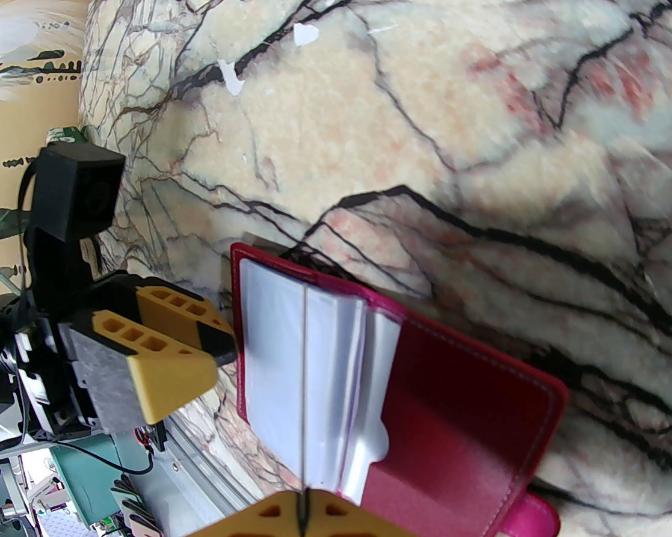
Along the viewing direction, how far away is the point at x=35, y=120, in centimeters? approximately 49.8 centimeters
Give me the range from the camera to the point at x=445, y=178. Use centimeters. approximately 11.3 centimeters
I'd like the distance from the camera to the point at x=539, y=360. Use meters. approximately 0.099 meters
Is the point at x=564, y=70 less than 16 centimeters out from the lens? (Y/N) Y
